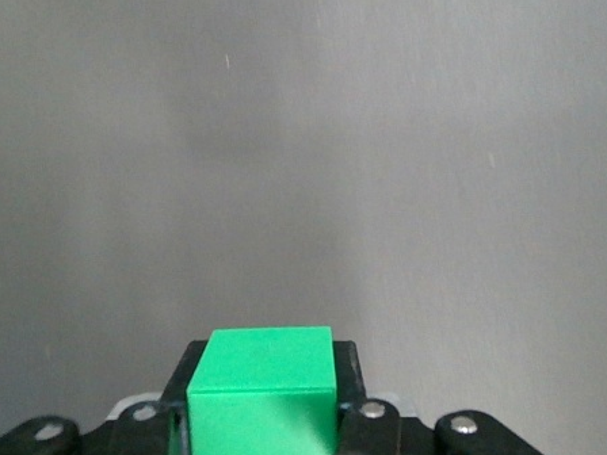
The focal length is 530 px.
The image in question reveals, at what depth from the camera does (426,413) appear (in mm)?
286

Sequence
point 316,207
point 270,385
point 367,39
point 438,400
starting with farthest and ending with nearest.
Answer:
point 438,400, point 316,207, point 367,39, point 270,385

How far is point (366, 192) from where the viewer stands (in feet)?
0.844

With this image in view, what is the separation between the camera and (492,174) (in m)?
0.251

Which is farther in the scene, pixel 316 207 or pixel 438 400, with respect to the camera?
pixel 438 400

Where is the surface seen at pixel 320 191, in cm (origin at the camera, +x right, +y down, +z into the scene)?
(0.8, -1.8, 25.8)

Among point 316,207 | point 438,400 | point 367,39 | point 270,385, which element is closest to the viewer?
point 270,385

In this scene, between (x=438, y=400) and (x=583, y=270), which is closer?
(x=583, y=270)

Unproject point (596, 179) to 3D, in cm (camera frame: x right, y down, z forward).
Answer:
(14.1, -2.3, 24.9)

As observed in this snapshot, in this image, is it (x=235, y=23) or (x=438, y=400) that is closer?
(x=235, y=23)

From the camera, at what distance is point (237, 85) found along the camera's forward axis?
24.8 centimetres

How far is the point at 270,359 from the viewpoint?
13.6cm

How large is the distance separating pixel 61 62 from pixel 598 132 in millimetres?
259

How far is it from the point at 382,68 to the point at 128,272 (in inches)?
6.48

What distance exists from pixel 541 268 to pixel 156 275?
0.195m

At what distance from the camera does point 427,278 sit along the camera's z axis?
0.874 feet

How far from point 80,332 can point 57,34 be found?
0.154 metres

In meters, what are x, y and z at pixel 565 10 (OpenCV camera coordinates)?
(0.119, -0.099, 0.231)

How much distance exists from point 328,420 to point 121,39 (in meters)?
0.204

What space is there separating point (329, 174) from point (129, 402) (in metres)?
0.150

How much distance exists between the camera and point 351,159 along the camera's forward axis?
0.253 m

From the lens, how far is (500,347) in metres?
0.273

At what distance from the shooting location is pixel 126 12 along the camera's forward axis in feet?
0.795
